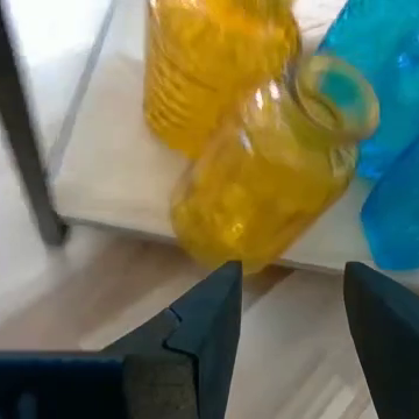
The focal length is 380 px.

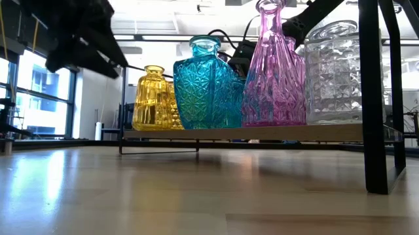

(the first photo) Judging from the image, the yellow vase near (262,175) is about 11.5 centimeters long.
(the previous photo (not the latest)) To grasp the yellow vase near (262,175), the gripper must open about 5.5 centimeters.
